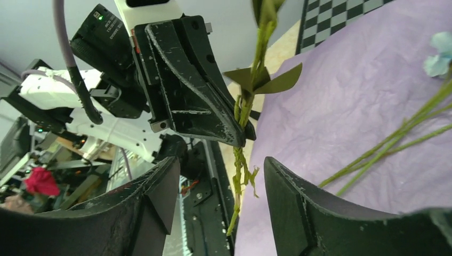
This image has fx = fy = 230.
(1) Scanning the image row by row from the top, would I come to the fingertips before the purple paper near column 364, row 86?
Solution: No.
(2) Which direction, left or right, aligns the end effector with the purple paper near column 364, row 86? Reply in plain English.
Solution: right
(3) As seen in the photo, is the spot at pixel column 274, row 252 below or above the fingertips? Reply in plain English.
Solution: The spot at pixel column 274, row 252 appears below the fingertips in the photo.
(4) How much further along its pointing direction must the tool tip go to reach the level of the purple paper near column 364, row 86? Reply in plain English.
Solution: 24.7 cm forward.
